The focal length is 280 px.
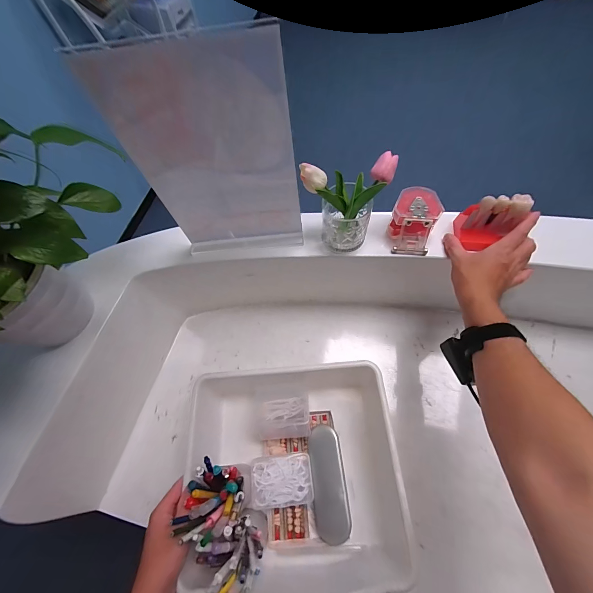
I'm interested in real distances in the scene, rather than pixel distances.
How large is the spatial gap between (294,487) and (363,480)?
0.408 feet

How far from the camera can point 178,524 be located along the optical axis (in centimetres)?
37.7

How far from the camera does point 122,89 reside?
0.287m

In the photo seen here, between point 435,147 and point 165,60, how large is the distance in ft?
7.777

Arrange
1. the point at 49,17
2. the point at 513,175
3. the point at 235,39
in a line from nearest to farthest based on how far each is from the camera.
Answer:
1. the point at 235,39
2. the point at 49,17
3. the point at 513,175

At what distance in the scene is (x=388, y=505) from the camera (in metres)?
0.474

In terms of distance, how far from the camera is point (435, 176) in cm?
217.3

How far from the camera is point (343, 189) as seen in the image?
17.74 inches

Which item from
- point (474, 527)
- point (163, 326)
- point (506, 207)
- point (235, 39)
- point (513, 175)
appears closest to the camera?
point (235, 39)

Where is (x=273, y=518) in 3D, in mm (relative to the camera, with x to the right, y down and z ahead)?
(-40, 386, 488)

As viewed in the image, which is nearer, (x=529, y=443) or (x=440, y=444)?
(x=529, y=443)

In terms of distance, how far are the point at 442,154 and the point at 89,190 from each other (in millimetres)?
2416

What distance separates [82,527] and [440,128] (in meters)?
3.347

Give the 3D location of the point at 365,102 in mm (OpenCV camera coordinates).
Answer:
(549, -1530, 2224)

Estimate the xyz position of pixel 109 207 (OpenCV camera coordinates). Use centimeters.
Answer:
(-25.8, -12.2, 38.8)

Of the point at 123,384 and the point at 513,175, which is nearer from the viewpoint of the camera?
the point at 123,384

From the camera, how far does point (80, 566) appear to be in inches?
55.26

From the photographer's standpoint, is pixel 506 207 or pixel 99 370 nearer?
pixel 506 207

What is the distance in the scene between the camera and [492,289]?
1.351 feet

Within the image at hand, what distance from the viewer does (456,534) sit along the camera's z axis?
1.551 feet

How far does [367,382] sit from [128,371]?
481 millimetres

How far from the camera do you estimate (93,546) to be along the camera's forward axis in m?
1.458

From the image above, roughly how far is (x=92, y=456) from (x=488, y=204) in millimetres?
805
